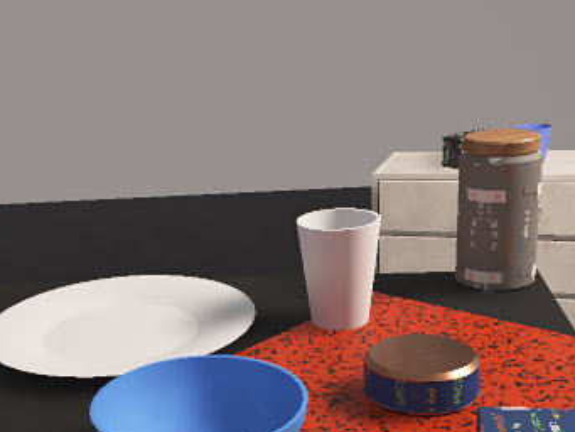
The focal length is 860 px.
Under 40 cm from the camera, the cup at (339,265)? No
Give me the range from the camera to the bowl at (199,421). Around 62.7 cm.
Please identify which of point (155,323) and point (452,166) is nearest the camera. Point (155,323), it seems.
Estimate how far from the lens point (255,404) is. It's about 62.4 cm away.
Measured from the camera, is point (499,166) farther than point (434,265)? No
How much is the distance from the bowl at (199,421) to the cup at (339,265)? I'd say 22.7 cm.
I'm checking: point (169,350) further than 30 cm from the camera? Yes
